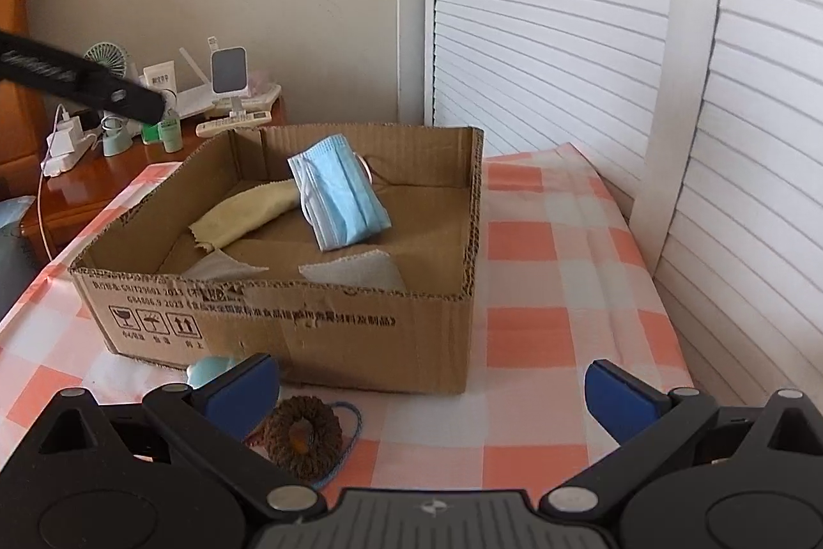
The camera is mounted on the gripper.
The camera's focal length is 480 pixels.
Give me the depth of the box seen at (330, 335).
24.0cm
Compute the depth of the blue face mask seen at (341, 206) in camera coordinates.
35.9cm
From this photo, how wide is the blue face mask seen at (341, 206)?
5.6cm
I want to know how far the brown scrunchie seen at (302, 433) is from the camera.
22.6cm
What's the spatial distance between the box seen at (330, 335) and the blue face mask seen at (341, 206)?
14.3cm
